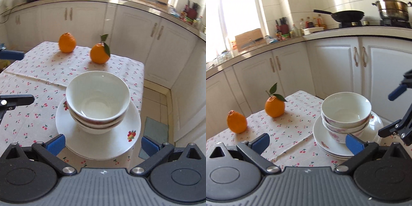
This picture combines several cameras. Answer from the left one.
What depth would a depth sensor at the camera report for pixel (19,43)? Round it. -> 1.28 m
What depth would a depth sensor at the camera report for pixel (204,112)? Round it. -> 0.51 m
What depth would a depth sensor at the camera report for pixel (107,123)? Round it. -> 0.18 m
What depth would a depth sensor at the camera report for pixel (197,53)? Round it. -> 0.68 m
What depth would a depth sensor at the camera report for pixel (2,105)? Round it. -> 0.11 m
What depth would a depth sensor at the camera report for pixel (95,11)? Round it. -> 0.82 m
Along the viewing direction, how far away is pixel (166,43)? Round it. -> 0.85 m
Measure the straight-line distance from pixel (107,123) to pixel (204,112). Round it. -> 0.68 m
